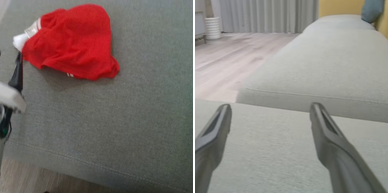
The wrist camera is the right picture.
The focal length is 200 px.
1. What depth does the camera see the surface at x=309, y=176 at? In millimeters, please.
227 millimeters
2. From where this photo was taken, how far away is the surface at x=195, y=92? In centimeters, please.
131.9 centimeters
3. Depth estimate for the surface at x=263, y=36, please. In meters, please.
3.288 meters
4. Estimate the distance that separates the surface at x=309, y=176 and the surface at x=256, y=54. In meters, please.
2.141 meters
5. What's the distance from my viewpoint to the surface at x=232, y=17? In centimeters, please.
379.3 centimeters
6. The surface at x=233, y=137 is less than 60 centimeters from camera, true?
yes
